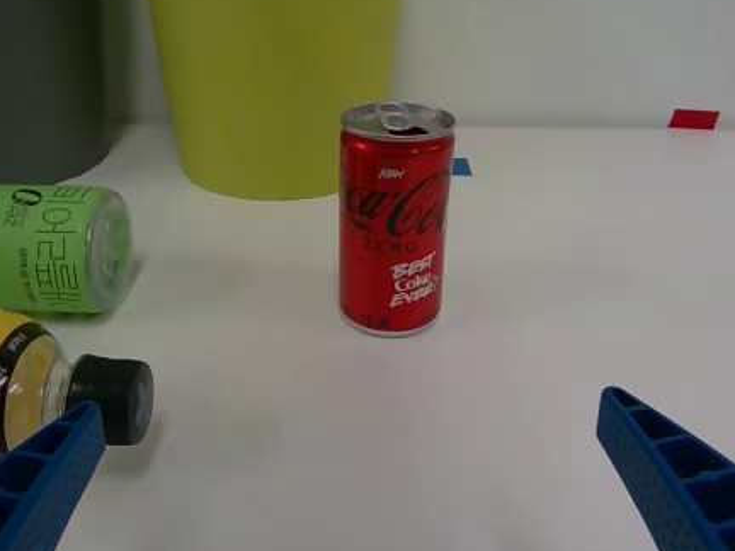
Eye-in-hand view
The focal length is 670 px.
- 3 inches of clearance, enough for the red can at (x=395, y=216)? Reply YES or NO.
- YES
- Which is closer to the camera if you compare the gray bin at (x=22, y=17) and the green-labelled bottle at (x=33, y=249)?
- I'd say the green-labelled bottle.
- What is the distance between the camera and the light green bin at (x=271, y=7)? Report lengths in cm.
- I'd estimate 40.5 centimeters.
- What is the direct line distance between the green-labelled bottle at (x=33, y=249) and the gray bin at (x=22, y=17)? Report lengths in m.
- 0.204 meters
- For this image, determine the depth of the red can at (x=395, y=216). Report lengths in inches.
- I'd say 11.7 inches.
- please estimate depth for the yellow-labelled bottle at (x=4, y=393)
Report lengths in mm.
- It's roughly 219 millimeters from the lens.
